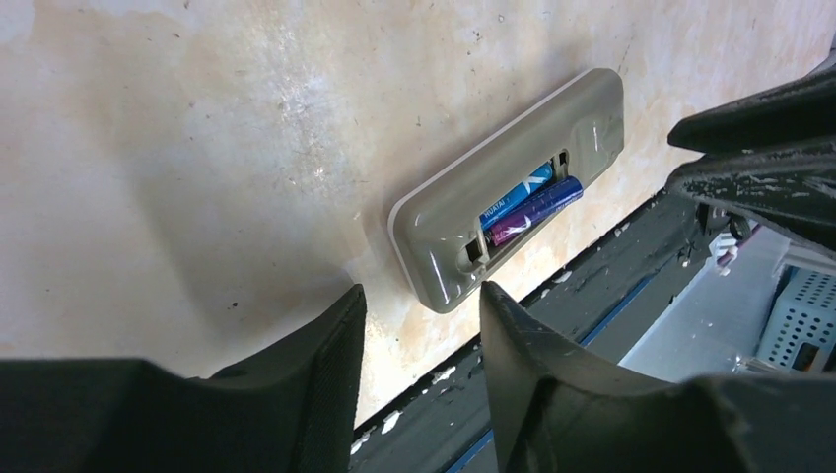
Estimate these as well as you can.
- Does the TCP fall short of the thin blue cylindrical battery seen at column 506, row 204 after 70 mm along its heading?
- no
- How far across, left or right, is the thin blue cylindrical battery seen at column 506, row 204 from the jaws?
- About 3.1 cm to the right, I think.
